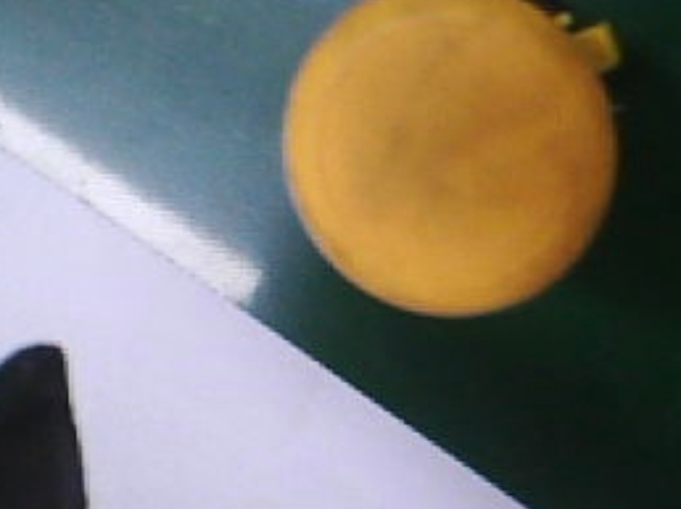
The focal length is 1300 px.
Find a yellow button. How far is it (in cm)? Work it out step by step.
Pixel: (452, 149)
Edges: (286, 147), (616, 147)
Size in pixels = 616 − 286 = 330 px
True size ≈ 3.9 cm
Distance = focal length × true size / size in pixels = 1300 × 3.9 / 330 = 15.4 cm
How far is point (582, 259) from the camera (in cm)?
21.5
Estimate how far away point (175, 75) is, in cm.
21.9
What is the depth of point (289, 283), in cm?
22.0
